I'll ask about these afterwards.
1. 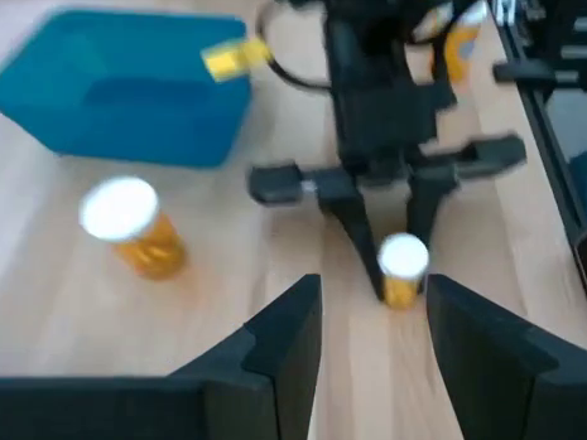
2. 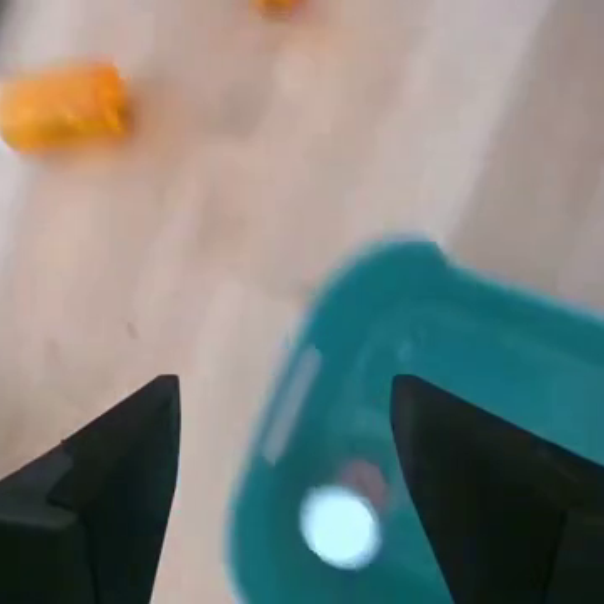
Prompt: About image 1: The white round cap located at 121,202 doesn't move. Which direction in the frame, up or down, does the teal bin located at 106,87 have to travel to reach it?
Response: down

